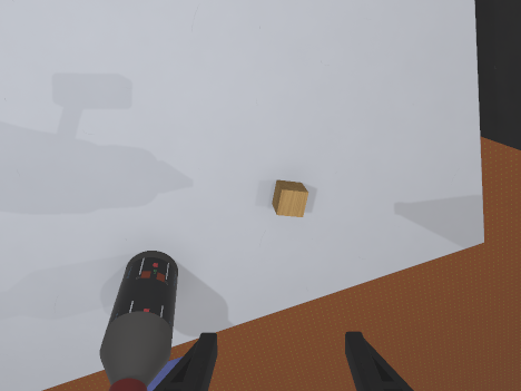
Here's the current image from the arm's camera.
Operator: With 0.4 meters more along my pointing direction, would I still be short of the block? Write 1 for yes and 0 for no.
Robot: 0
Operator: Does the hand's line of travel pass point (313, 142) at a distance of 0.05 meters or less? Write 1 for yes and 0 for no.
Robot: 0
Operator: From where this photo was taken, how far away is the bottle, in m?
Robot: ~0.332 meters
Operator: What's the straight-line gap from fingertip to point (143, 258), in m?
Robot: ~0.333 meters
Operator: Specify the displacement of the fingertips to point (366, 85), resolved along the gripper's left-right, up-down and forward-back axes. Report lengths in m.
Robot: right by 0.098 meters, then up by 0.124 meters, then forward by 0.308 meters
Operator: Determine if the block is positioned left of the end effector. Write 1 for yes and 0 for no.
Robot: 0
